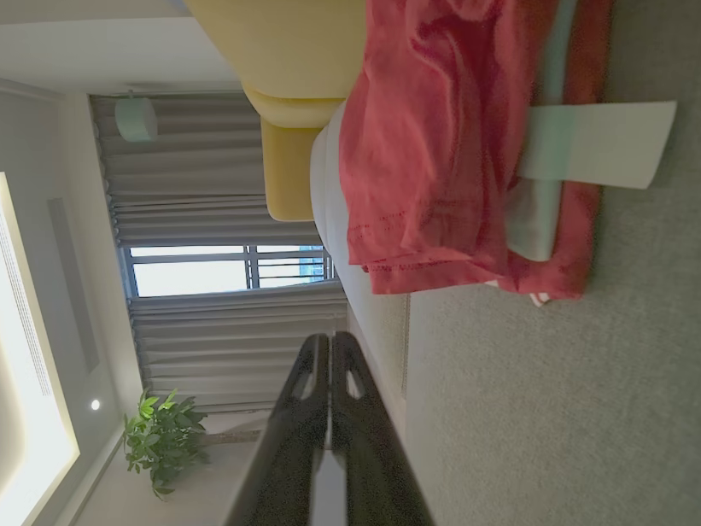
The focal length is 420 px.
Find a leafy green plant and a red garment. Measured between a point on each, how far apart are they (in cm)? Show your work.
Leafy green plant: pixel (164, 430), depth ~ 339.2 cm
Red garment: pixel (433, 130), depth ~ 15.0 cm
Gap in the image plane ~ 169.7 cm
Depth gap = 339.2 - 15.0 = 324.2 cm
Straight-line distance = sqrt(gap in the image plane**2 + depth gap**2) = sqrt(169.7**2 + 324.2**2) = 365.9 cm
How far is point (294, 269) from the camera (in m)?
4.053
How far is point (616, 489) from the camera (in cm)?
14.7
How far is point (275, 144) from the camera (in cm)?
263.4
